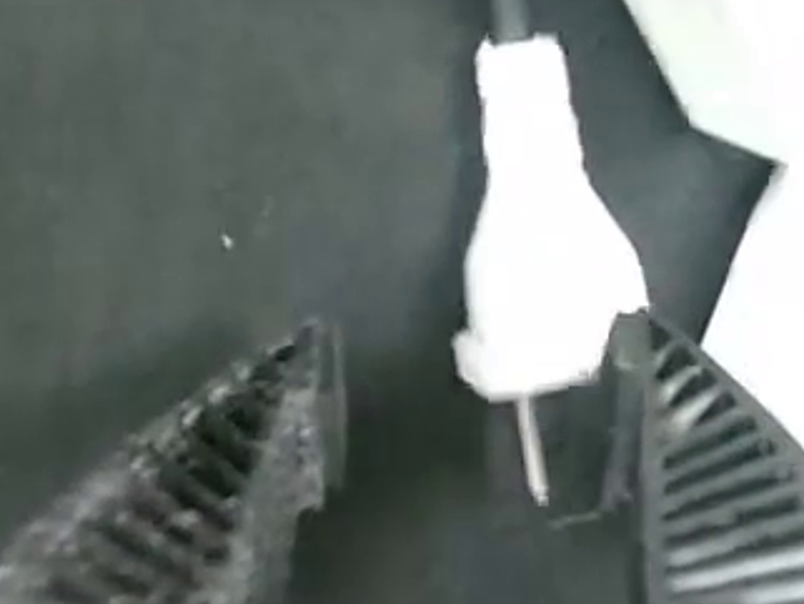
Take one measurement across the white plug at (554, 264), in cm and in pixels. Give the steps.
True size: about 3.6 cm
Edges: (544, 391), (568, 89)
Apparent size = sqrt((568 - 544)^2 + (391 - 89)^2) = 303 px
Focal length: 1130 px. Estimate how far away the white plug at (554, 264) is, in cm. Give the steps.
Distance = focal length * true size / apparent size = 1130 * 3.6 / 303 = 13.4 cm
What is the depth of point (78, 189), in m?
0.12
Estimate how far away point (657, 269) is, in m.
0.15
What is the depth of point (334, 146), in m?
0.13
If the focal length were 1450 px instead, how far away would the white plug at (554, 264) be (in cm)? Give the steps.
Distance = focal length * true size / apparent size = 1450 * 3.6 / 303 = 17.2 cm
